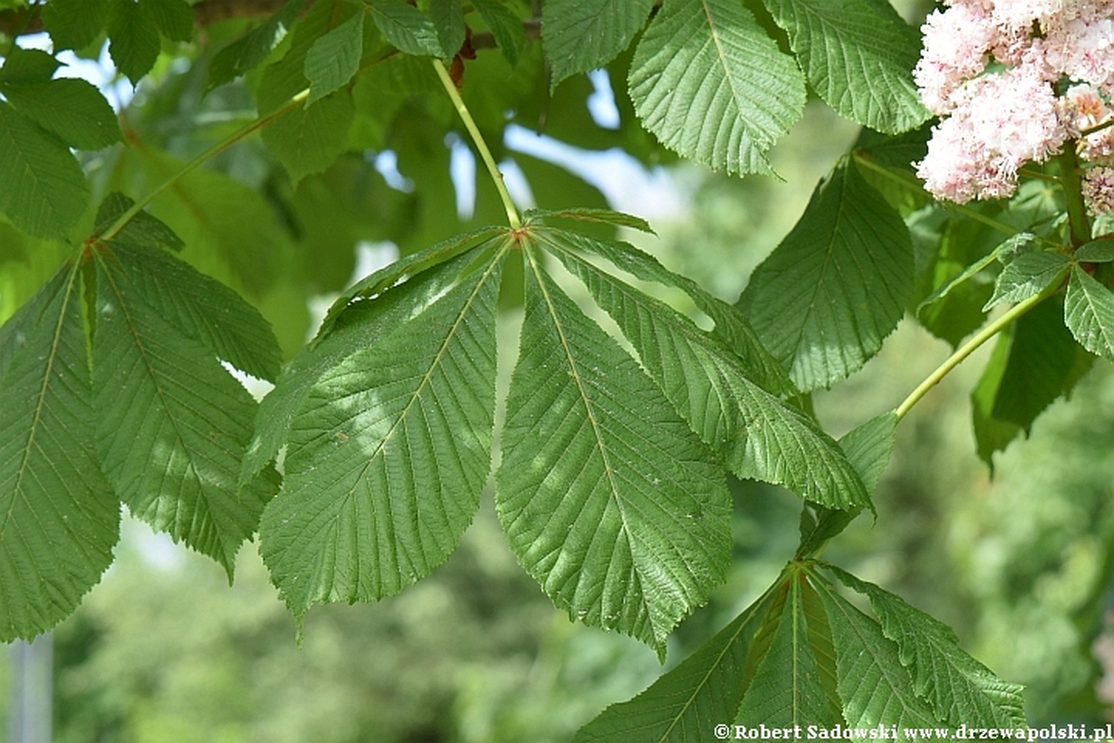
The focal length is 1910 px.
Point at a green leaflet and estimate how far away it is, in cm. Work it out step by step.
Position in the image: (605, 479)
Opposite edges: (525, 249), (664, 646)
Size in the image = √((664 - 525)² + (646 - 249)²) = 421 px
Actual size ≈ 14.4 cm
Depth = focal length × actual size / size in the image = 1910 × 14.4 / 421 = 65.3 cm
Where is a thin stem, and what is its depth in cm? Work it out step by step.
Position in the image: (201, 160)
Opposite edges: (101, 236), (308, 89)
Size in the image = √((308 - 101)² + (236 - 89)²) = 254 px
Actual size ≈ 11.0 cm
Depth = focal length × actual size / size in the image = 1910 × 11.0 / 254 = 82.7 cm
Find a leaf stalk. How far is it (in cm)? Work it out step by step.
Position in the image: (478, 143)
Opposite edges: (437, 59), (520, 228)
Size in the image = √((520 - 437)² + (228 - 59)²) = 188 px
Actual size ≈ 7.2 cm
Depth = focal length × actual size / size in the image = 1910 × 7.2 / 188 = 73.1 cm
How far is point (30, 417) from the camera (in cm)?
74.7
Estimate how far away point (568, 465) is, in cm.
65.4
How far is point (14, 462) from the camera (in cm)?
73.4
